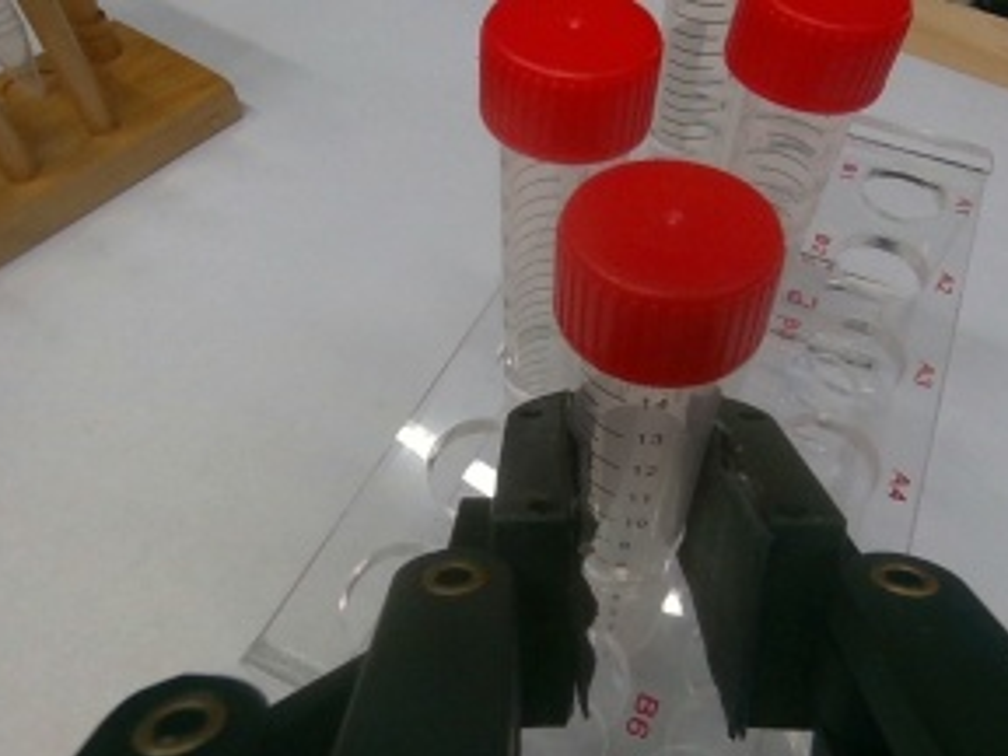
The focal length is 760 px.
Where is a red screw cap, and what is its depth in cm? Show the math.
Pixel: (670, 250)
Edge pixels: (670, 162), (670, 386)
Span in the image = 386 - 162 = 224 px
True span ~ 1.7 cm
Depth = focal length * true span / span in the image = 760 * 1.7 / 224 = 5.8 cm
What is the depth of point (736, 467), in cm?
8.3
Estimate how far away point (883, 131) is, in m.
0.164
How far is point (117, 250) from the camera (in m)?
0.241
